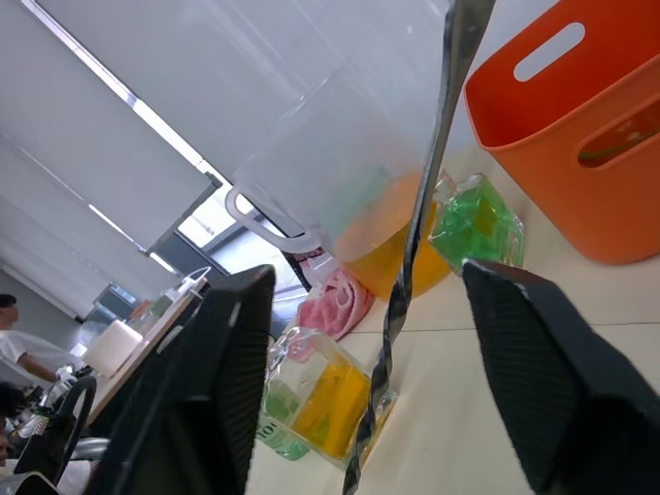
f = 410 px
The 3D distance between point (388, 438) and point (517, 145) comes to 27.9 cm.
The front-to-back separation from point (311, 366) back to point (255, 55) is 57.9 cm.
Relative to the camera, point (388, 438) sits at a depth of 37.7 cm.
